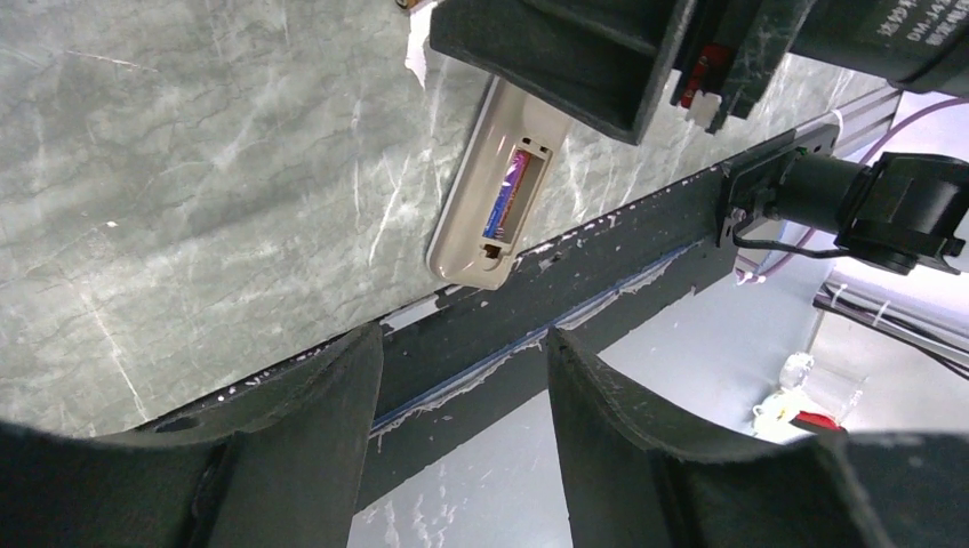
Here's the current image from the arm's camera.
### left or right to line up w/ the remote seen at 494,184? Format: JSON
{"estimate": "right"}

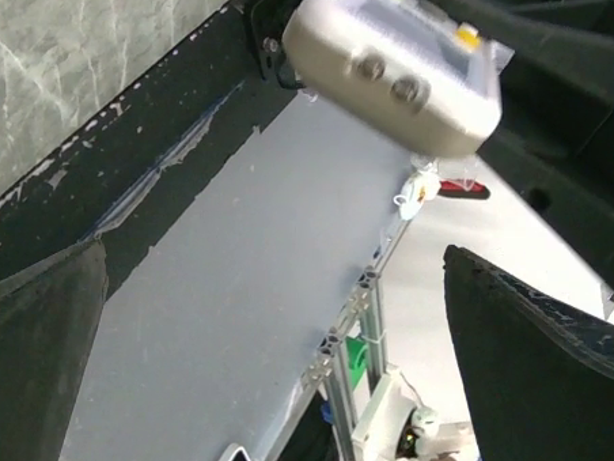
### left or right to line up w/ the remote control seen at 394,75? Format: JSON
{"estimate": "right"}

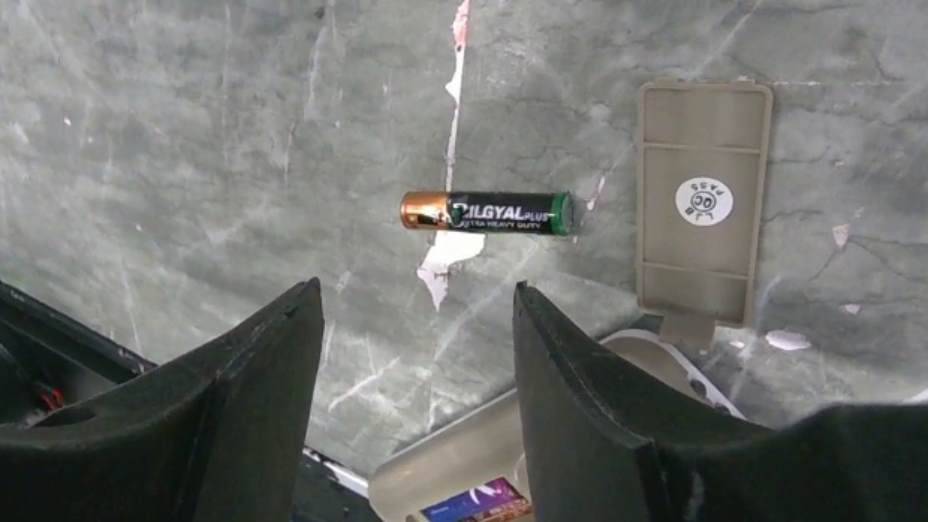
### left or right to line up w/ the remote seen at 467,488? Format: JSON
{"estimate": "right"}

